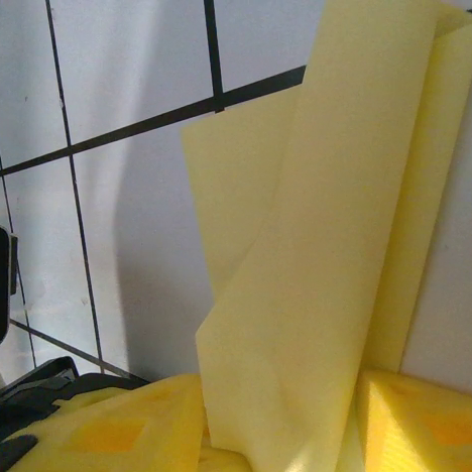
the pale yellow paper sheet seen at x=256, y=160 forward offset from fingertips along the approach axis: 0.04 meters
fingertip line-up move for the pale yellow paper sheet seen at x=256, y=160: Left 0.01 meters; up 0.05 meters
